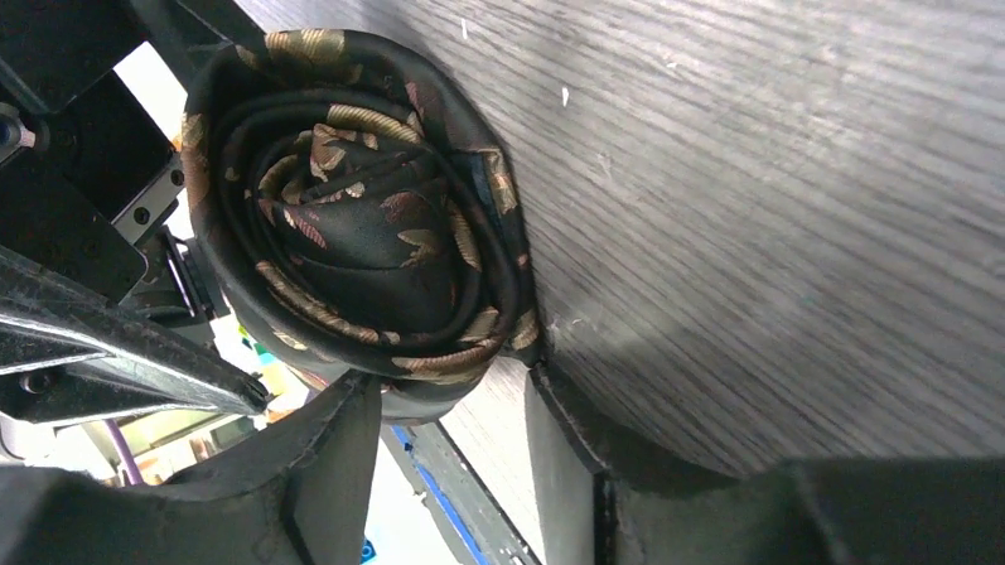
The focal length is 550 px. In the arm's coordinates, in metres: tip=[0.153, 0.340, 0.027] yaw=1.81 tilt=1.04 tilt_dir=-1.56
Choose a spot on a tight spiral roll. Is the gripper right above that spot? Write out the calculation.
Tight spiral roll: pixel (357, 213)
Spot straight below the gripper: (452, 375)
Gap right in the image ~ -0.007 m
Gap up in the image ~ 0.051 m
Image right, in the arm's axes = (cos(yaw), sin(yaw)) = (cos(1.81), sin(1.81)) = (-0.237, 0.972)
Image up, in the arm's axes = (-sin(yaw), cos(yaw)) = (-0.972, -0.237)
Move = gap right * image right + gap up * image up = -0.007 * (-0.237, 0.972) + 0.051 * (-0.972, -0.237) = (-0.048, -0.019) m
Target = tip + move = (0.153, 0.340) + (-0.048, -0.019) = (0.105, 0.321) m
Length of the move = sqrt((-0.048)**2 + (-0.019)**2) = 0.052 m
Lined up (within 0.02 m)? 0.052 >= 0.02, so no
